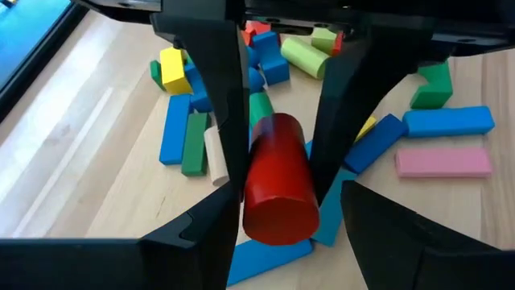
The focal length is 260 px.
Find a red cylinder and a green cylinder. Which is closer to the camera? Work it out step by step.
Red cylinder: at (282, 206), depth ≈ 9.3 cm
Green cylinder: at (308, 59), depth ≈ 30.4 cm
Depths: 9.3 < 30.4
Closer to the camera: red cylinder
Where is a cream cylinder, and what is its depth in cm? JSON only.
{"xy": [219, 174], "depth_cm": 27.1}
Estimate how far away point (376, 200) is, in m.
0.083
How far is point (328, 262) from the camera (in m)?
0.236
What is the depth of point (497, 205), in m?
0.230
